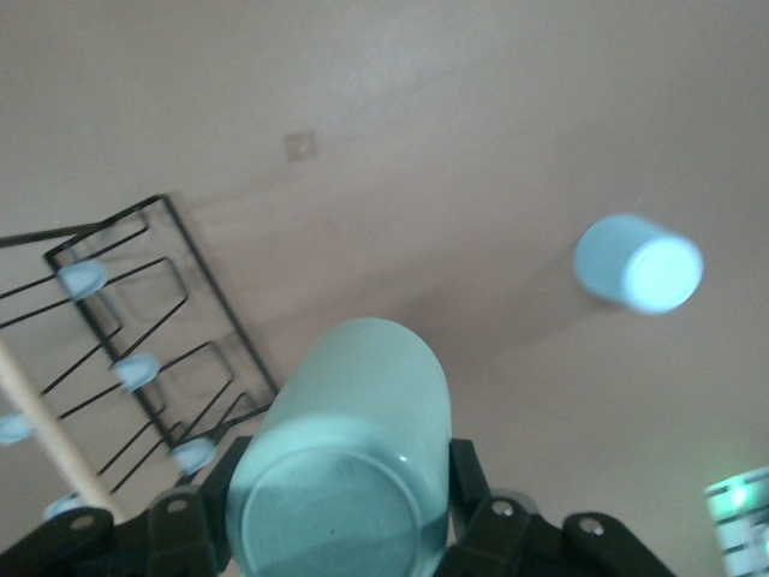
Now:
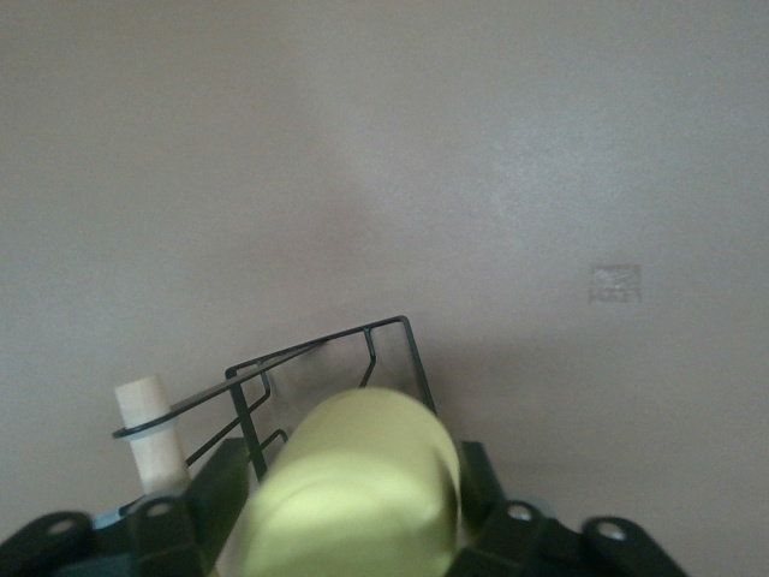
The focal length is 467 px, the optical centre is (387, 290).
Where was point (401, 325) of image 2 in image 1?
[163, 201]
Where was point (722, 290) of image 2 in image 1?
[368, 141]
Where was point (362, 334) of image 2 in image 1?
[137, 213]
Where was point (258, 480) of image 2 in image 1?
[87, 326]
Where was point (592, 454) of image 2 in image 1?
[309, 267]
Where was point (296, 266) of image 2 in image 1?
[76, 167]
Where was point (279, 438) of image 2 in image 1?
[98, 296]
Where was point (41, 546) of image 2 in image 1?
on the gripper
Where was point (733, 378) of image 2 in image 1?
[384, 200]
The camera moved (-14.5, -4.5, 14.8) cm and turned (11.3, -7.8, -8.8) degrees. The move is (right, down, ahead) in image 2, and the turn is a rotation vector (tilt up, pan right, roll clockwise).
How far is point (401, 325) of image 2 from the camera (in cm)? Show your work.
Match in image 1: (163, 201)
Lens distortion: small
Corrected for the turn = (163, 201) rotated by (-11.3, 7.8, 8.8) degrees = (249, 270)
Parallax in x = 249 - 401 = -152 px
Pixels from centre = 249 - 387 = -138 px
Depth = (focal length × move right - pixels from centre × move ahead) / parallax = (467 × (-14.5) - (-138) × 14.8) / (-152) = (-6771.5 - (-2042.4)) / (-152) = -4729.1 / (-152) = 31.1 cm
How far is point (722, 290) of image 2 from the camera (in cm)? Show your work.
Match in image 1: (368, 141)
Lens distortion: small
Corrected for the turn = (368, 141) rotated by (-11.3, 7.8, 8.8) degrees = (446, 241)
Parallax in x = 446 - 722 = -276 px
Pixels from centre = 446 - 387 = 59 px
Depth = (focal length × move right - pixels from centre × move ahead) / parallax = (467 × (-14.5) - 59 × 14.8) / (-276) = (-6771.5 - 873.2) / (-276) = -7644.7 / (-276) = 27.7 cm
